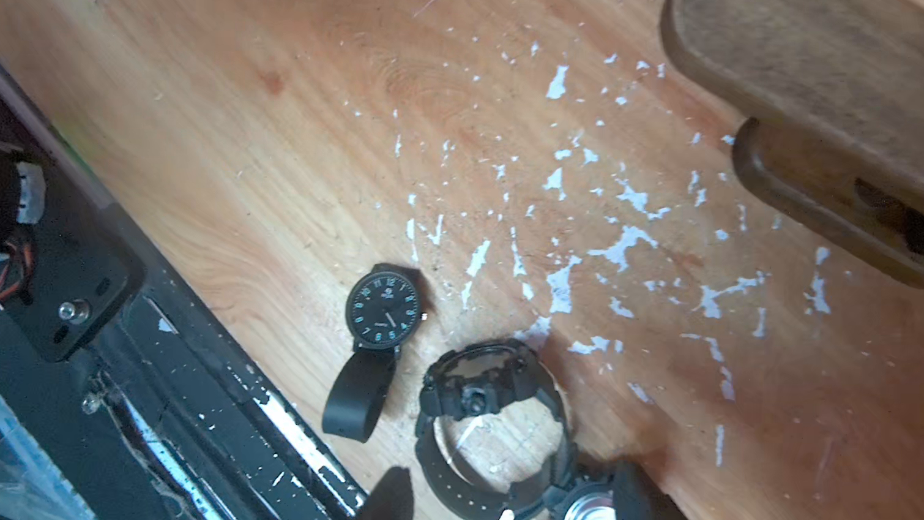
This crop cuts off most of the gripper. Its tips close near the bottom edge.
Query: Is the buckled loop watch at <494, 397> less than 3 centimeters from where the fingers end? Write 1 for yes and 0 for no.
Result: 0
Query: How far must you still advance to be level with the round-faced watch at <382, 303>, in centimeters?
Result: 9.5 centimeters.
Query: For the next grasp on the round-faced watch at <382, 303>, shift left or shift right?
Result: Left.
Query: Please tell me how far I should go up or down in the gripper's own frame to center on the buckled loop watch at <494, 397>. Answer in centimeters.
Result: Down by 3.6 centimeters.
